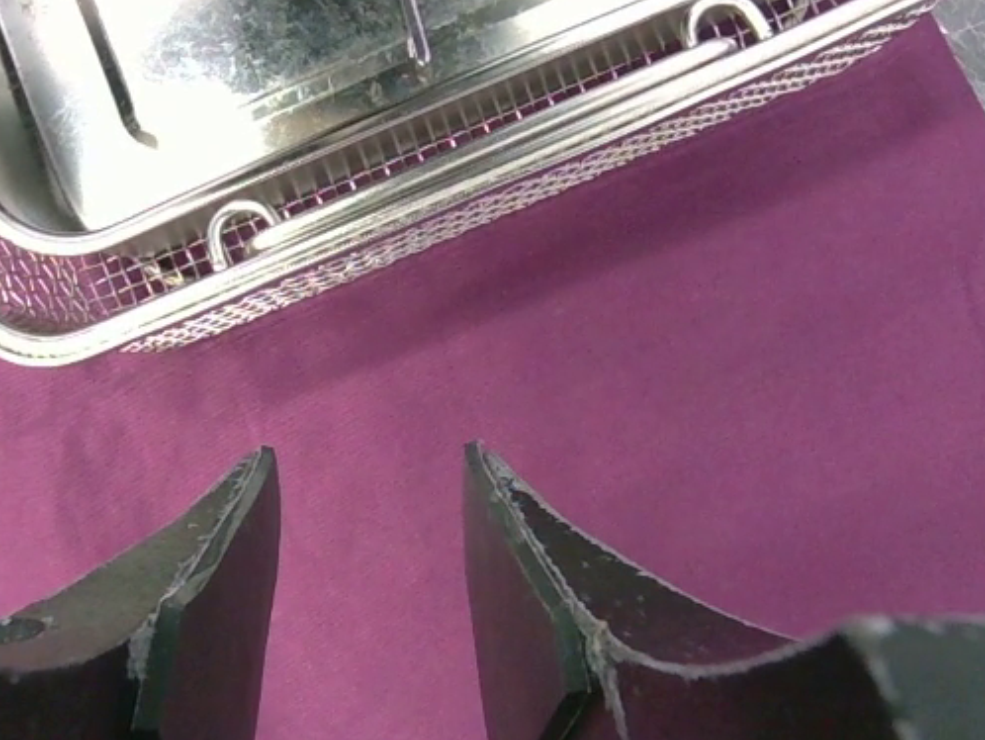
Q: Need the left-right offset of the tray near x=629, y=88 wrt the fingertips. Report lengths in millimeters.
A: 53 right
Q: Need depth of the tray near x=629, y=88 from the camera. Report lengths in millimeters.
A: 173
